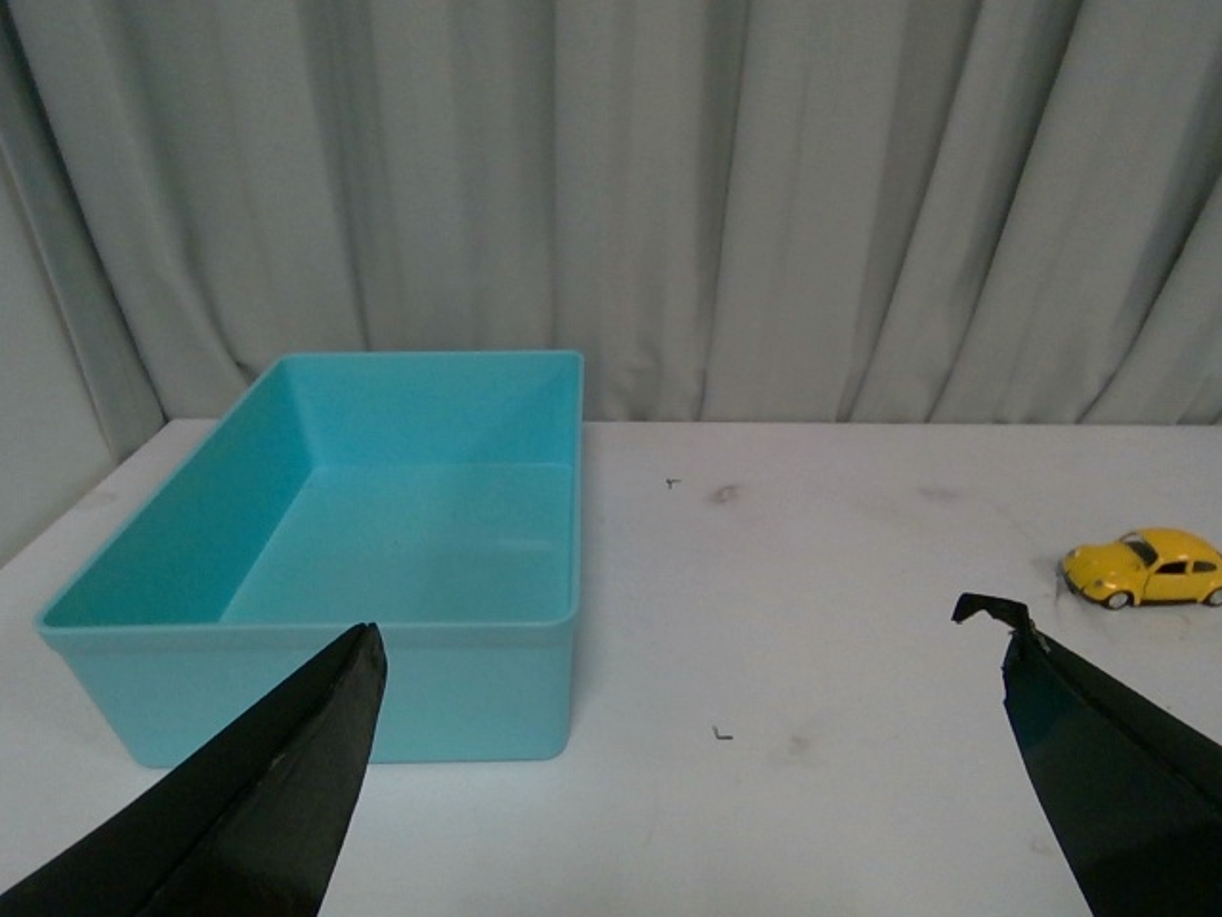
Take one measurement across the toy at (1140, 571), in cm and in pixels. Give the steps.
True size ≈ 4.6 cm
Endpoints: (1139, 530), (1142, 603)
Size in pixels = √((1142 − 1139)² + (603 − 530)²) = 73 px
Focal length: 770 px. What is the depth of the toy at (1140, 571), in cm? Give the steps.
Distance = focal length × true size / size in pixels = 770 × 4.6 / 73 = 48.5 cm
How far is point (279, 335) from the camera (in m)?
0.621
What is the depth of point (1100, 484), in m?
0.636
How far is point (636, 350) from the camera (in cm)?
63.3
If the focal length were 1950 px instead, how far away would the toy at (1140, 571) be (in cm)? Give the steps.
Distance = focal length × true size / size in pixels = 1950 × 4.6 / 73 = 122.9 cm
